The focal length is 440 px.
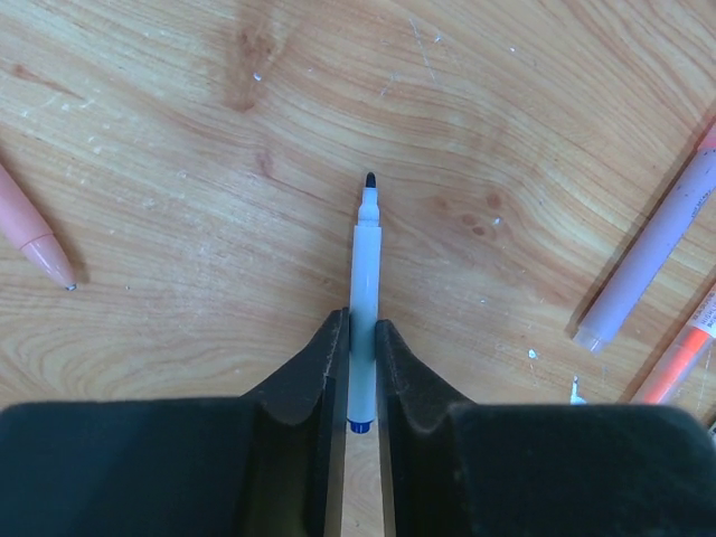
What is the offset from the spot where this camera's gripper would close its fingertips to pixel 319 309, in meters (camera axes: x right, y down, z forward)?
(-0.015, -0.006, 0.001)

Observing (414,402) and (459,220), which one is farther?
(459,220)

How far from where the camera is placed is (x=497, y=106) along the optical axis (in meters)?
0.146

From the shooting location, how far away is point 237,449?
3.3 centimetres

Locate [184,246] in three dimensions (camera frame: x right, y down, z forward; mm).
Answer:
(-59, -8, 142)

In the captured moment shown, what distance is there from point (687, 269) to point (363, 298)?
0.405ft

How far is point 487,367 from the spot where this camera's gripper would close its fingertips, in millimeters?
49

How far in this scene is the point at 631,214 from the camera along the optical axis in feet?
0.513

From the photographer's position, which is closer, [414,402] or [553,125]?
[414,402]

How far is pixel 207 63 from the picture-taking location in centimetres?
13.5

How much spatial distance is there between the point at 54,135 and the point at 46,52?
0.024m

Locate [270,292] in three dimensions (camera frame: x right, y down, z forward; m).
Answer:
(-0.032, 0.007, 0.148)

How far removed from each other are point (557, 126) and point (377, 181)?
0.214 ft

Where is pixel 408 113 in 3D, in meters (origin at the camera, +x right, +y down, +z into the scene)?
(0.014, -0.052, 0.144)

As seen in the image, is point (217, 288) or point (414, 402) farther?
point (217, 288)

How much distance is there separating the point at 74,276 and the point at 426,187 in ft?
0.388

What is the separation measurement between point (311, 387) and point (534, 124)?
11.8 centimetres

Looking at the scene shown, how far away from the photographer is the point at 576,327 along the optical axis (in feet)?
0.527

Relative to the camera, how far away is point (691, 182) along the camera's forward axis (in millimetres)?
148

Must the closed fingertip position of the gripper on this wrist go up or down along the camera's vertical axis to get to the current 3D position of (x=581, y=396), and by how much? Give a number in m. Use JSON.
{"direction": "down", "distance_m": 0.029}

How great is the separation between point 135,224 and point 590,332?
0.159m

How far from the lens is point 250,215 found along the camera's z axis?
0.143 metres

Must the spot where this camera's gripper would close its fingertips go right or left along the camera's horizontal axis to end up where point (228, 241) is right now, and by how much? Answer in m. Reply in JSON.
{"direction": "left", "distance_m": 0.044}

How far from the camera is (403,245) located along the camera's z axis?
150 mm

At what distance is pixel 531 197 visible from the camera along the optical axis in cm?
15.2
